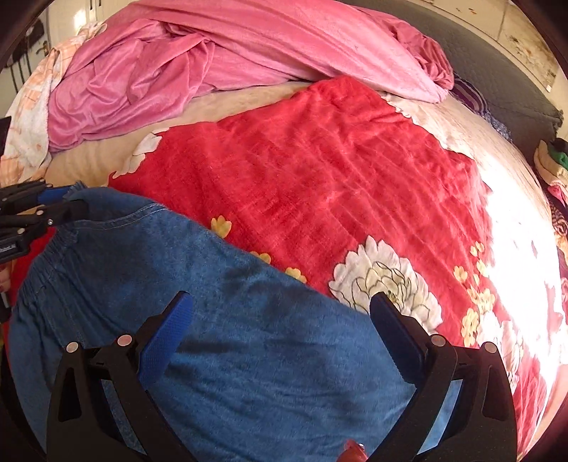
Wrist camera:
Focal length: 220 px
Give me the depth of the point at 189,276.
Depth: 13.3 cm.
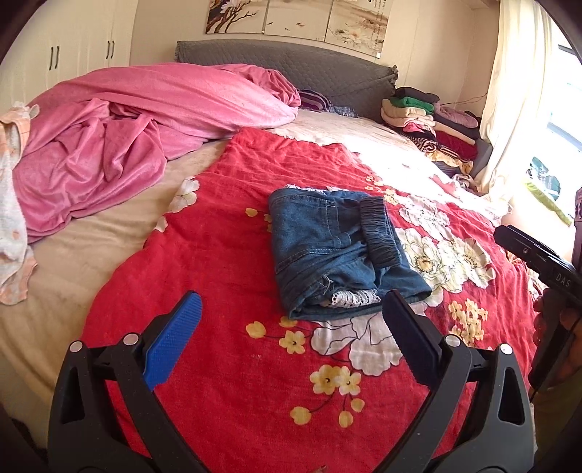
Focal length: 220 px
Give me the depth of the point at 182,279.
Depth: 21.6 cm.
